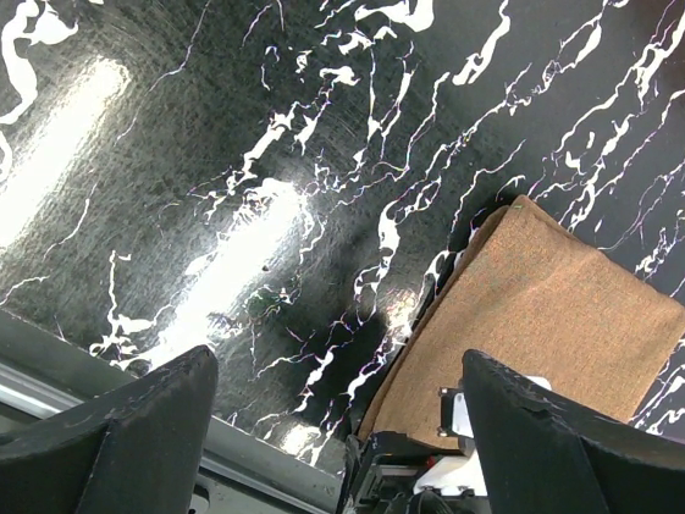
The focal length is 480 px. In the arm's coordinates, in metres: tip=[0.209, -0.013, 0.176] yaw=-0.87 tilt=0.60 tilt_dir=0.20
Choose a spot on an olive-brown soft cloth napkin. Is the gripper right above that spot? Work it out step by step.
Olive-brown soft cloth napkin: pixel (532, 298)
Spot straight below the gripper: (261, 240)
Offset right in the picture ~ 0.201 m
Offset up in the picture ~ -0.053 m
Picture right, in the arm's axes = (cos(yaw), sin(yaw)) = (cos(-0.87), sin(-0.87)) = (0.645, -0.764)
Picture up, in the arm's axes = (-sin(yaw), cos(yaw)) = (0.764, 0.645)
Move = offset right * picture right + offset up * picture up = 0.201 * (0.645, -0.764) + (-0.053) * (0.764, 0.645) = (0.089, -0.188) m
Goal = tip + move = (0.209, -0.013) + (0.089, -0.188) = (0.298, -0.201) m
Distance to move = sqrt(0.089**2 + (-0.188)**2) = 0.208 m
Lined up (within 0.02 m)? 0.208 >= 0.02, so no
